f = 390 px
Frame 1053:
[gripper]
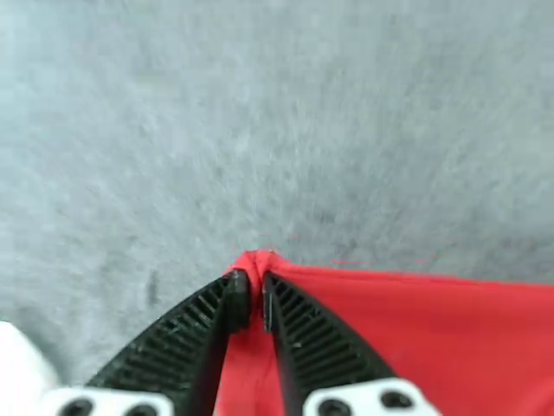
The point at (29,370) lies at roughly 183 millimetres from the camera.
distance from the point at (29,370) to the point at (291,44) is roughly 221 millimetres
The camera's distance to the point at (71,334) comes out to 203 millimetres.
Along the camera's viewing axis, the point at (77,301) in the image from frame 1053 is 206 millimetres out.
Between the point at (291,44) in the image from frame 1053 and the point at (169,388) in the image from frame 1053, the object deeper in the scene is the point at (291,44) in the image from frame 1053.
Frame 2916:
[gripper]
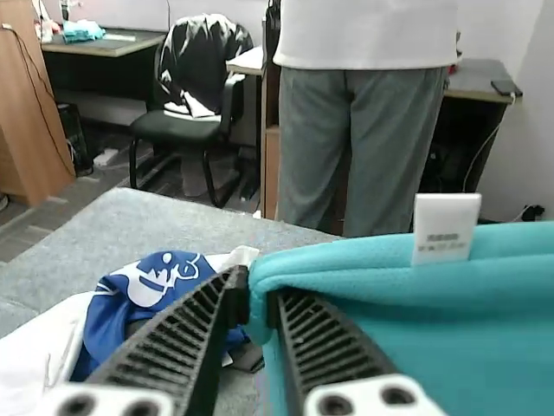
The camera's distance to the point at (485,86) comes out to 1492 millimetres.
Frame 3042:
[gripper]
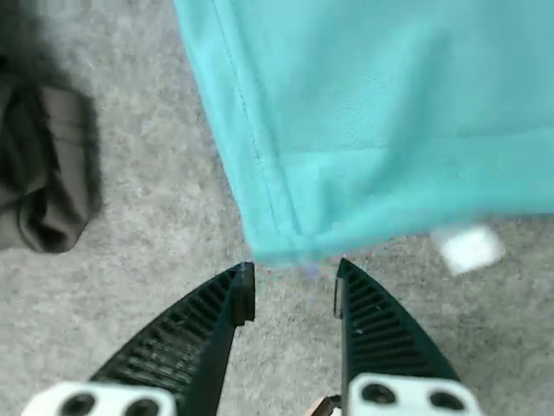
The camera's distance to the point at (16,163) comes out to 132 millimetres.
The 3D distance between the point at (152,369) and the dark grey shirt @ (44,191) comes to 97 millimetres.
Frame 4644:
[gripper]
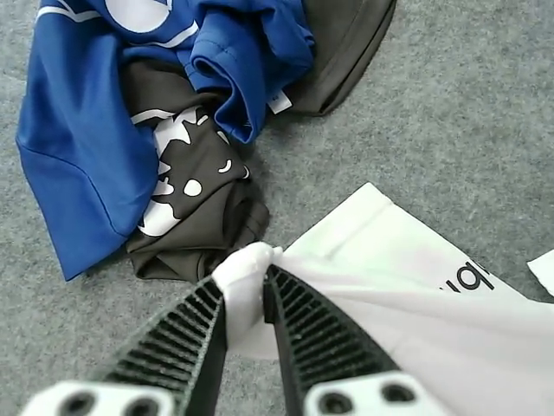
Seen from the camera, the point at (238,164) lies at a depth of 242 millimetres.
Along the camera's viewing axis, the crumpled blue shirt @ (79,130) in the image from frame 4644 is 227 millimetres out.
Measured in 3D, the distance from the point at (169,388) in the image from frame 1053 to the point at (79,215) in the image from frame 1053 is 162 millimetres.
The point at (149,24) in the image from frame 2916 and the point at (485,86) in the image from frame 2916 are 1775 millimetres apart.
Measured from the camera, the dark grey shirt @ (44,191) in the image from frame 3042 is 149 millimetres away.
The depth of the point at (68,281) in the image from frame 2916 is 533 millimetres.
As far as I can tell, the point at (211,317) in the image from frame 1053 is 106 millimetres from the camera.
